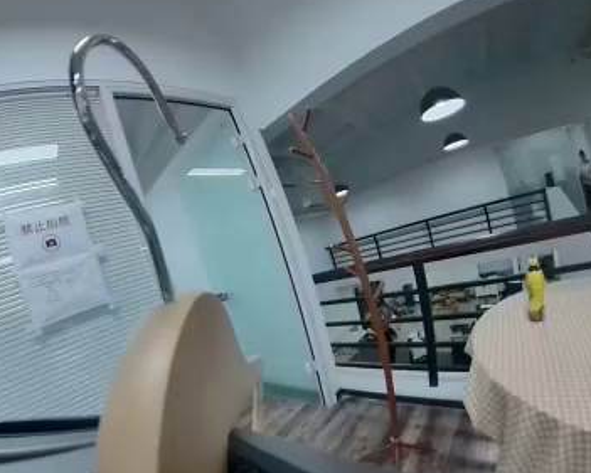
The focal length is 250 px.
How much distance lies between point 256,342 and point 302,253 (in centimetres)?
90.0

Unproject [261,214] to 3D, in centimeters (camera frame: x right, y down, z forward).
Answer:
(-23.9, -16.3, 190.2)

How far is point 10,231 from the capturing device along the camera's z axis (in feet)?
1.91

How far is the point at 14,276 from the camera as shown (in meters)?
0.55

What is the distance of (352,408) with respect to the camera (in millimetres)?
1687

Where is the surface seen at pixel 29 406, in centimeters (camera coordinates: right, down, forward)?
(-90.8, 57.0, 43.1)

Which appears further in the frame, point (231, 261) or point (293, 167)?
point (293, 167)

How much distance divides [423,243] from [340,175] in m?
2.90

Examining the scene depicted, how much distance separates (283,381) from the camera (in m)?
1.99

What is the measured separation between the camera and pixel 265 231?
1.91 meters

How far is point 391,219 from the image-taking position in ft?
25.09

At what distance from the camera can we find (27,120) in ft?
2.42

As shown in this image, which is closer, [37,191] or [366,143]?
[37,191]

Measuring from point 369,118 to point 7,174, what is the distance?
21.439 ft

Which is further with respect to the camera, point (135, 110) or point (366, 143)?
point (366, 143)

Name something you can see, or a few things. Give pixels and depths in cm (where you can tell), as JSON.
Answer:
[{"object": "glass door", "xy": [233, 258]}, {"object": "coat rack", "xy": [362, 275], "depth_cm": 104.3}, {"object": "wooden clothes hanger", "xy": [157, 426]}]

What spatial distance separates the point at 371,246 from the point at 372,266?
6.59 m

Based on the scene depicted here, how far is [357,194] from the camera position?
8043mm
